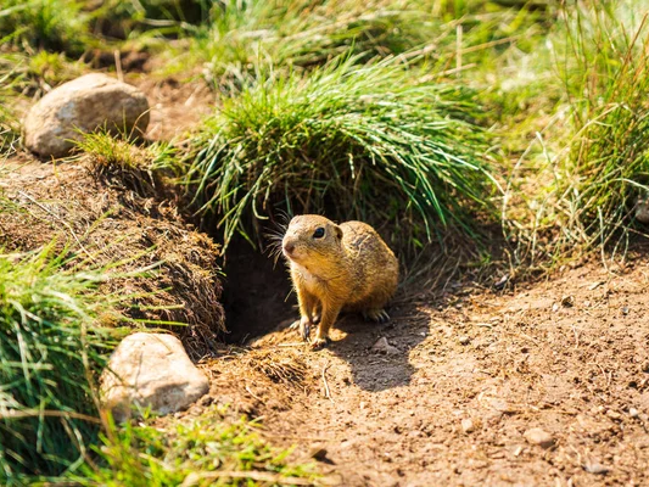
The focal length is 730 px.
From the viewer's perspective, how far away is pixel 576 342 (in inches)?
162

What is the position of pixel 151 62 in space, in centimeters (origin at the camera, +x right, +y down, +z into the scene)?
(-157, -164, 665)

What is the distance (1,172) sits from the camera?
4.28m

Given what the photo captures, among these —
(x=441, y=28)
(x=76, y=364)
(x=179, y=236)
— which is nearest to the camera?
(x=76, y=364)

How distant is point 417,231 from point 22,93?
3.18 meters

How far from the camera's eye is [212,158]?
201 inches

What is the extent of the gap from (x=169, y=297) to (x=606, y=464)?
95.3 inches

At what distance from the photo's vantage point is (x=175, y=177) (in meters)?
5.15

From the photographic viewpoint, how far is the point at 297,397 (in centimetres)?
381

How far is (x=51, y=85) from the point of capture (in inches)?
230

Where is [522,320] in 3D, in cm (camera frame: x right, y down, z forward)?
(119, 46, 442)

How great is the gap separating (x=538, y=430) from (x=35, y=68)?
4675 millimetres

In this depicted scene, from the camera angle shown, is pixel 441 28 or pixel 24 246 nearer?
pixel 24 246

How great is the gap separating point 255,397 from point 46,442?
3.24 ft

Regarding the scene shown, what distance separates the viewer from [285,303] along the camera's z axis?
17.9ft

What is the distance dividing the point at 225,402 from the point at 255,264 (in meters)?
2.30

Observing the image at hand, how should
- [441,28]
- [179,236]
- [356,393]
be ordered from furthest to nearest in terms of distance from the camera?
1. [441,28]
2. [179,236]
3. [356,393]

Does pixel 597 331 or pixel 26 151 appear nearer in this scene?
pixel 597 331

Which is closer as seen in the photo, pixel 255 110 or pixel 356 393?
pixel 356 393

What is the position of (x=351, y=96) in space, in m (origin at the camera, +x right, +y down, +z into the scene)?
(0.19, -1.02, 5.13)

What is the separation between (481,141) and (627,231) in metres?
1.35

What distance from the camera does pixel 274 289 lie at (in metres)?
5.53

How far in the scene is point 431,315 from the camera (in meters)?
4.72
